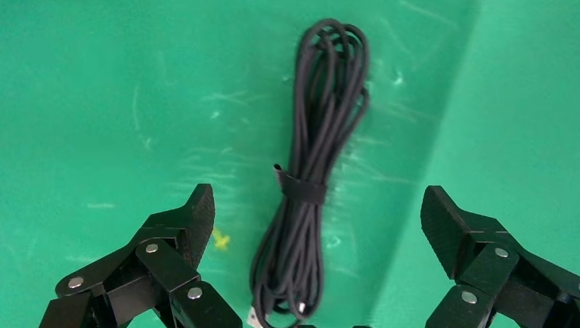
Which is the closer of the two, point (91, 208) or point (306, 85)?
point (306, 85)
how far point (518, 82) from point (279, 117)
Roughly is fine.
0.14 meters
Need depth of point (420, 264) from the camera. Roughly is fine.
0.21 meters
What is the distance between the camera and point (387, 247)? Roughly is fine.
0.21 meters
Tell me the distance from the viewpoint to point (264, 250). Roughly is fine.
0.22 meters
